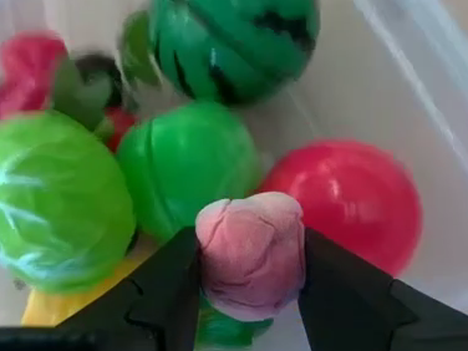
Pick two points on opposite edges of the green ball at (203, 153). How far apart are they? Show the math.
Real size ~ 4.1 cm
Edges: (131, 194), (247, 129)
Size in the image = sqrt((247 - 131)**2 + (194 - 129)**2) = 133 px
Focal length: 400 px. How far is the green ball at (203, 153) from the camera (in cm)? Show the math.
Distance from the camera = focal length * real size / size in the image = 400 * 4.1 / 133 = 12.3 cm
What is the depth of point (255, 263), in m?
0.091
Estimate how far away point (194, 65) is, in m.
0.134
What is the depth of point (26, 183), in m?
0.094
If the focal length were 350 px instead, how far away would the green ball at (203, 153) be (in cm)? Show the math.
Distance from the camera = focal length * real size / size in the image = 350 * 4.1 / 133 = 10.8 cm
